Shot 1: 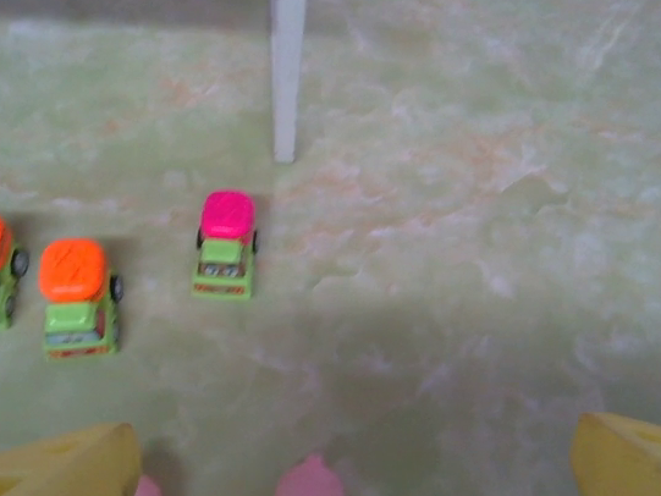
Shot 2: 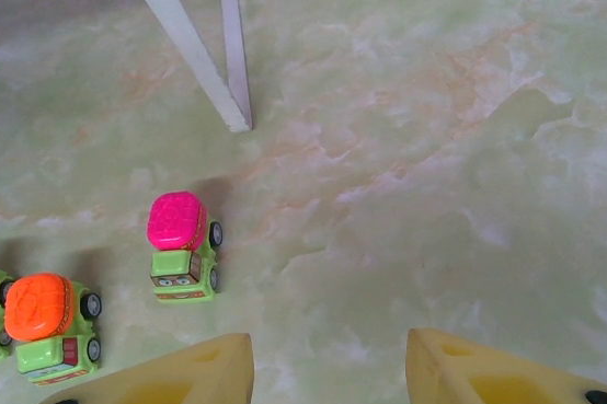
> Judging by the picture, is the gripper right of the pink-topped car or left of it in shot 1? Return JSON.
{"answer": "right"}
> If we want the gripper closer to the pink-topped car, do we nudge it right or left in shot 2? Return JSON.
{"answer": "left"}
